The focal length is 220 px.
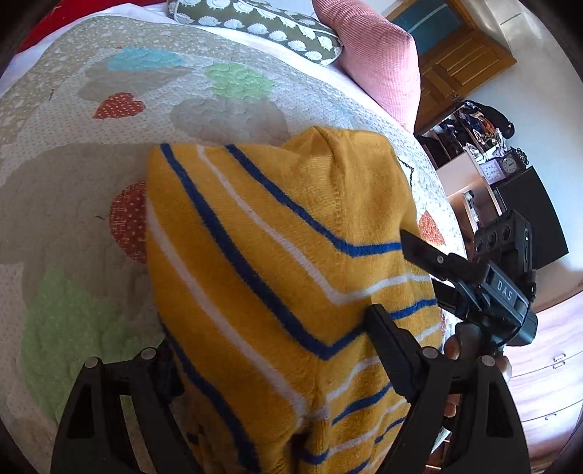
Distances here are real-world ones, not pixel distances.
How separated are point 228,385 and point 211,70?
290mm

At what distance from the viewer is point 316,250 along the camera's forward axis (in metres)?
0.090

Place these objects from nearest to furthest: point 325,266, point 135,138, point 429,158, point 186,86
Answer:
1. point 325,266
2. point 135,138
3. point 186,86
4. point 429,158

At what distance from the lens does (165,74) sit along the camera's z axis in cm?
15.6

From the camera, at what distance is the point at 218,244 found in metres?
0.078

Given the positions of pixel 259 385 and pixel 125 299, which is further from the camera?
pixel 125 299

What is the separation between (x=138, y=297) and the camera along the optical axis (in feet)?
0.315

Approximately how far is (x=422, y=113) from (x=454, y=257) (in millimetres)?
2718

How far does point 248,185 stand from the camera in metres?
0.098

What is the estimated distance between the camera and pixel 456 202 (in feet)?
4.432

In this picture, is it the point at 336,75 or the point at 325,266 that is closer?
the point at 325,266

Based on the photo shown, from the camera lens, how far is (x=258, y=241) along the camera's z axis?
0.082 m

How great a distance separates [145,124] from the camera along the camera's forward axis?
0.130 metres

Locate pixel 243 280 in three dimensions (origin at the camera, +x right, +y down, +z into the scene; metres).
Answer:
(-0.016, 0.012, 0.075)

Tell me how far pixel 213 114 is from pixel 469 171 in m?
1.746

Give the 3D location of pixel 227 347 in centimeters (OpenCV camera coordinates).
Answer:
(-2.0, 3.3, 6.5)

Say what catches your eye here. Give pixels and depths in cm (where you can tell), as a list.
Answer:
- green patterned bolster (262, 26)
- heart-patterned quilt (73, 175)
- yellow sweater (262, 255): 8.0 cm
- wooden door (463, 65)
- pink pillow (379, 61): 31.2 cm

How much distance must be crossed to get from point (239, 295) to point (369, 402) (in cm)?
8.6
